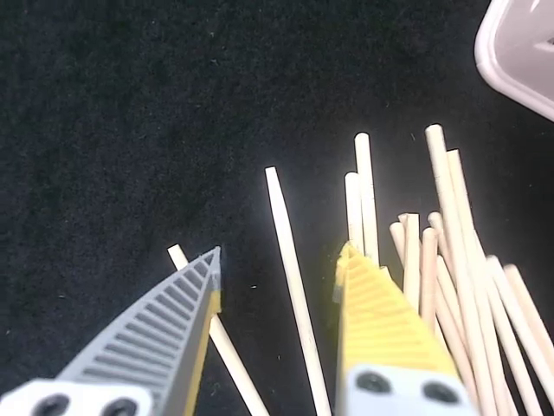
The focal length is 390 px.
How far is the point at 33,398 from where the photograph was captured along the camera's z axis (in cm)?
6.8

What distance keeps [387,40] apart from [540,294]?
129 millimetres

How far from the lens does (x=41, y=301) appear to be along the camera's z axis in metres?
0.15

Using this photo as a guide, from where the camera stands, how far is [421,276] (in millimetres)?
150

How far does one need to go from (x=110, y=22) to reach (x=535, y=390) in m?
0.22

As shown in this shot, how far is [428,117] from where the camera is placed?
0.17m

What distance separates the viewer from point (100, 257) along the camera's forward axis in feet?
0.49

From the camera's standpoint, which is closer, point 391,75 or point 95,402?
point 95,402

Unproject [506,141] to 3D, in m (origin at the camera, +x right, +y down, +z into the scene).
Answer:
(0.103, -0.026, 0.169)

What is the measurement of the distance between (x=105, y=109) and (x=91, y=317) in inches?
3.12

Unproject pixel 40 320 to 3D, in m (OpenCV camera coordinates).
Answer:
(-0.085, 0.044, 0.148)

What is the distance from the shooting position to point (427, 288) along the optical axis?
0.485 feet

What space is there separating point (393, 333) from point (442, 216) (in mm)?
80

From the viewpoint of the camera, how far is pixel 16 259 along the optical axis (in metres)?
0.15

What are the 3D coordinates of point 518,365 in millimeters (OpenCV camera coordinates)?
(96, 62, 150)

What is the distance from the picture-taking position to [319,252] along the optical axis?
0.16m

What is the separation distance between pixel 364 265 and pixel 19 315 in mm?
127

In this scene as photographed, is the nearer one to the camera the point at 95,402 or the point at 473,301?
the point at 95,402

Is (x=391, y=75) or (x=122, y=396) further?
(x=391, y=75)

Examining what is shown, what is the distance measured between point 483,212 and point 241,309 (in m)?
0.11

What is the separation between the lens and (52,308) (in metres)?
0.15
